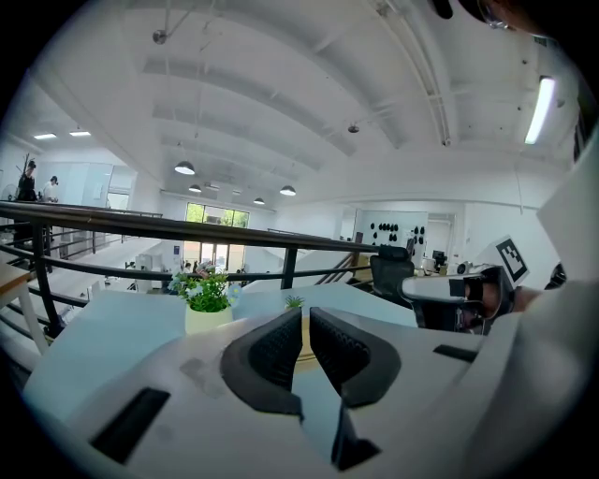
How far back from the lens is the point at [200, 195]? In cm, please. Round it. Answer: 484 centimetres
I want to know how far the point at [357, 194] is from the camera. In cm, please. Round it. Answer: 390 centimetres
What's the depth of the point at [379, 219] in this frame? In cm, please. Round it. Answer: 495 centimetres
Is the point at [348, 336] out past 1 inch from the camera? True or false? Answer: true
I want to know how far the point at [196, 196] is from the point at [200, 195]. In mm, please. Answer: 201 millimetres
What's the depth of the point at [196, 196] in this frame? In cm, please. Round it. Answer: 474 centimetres
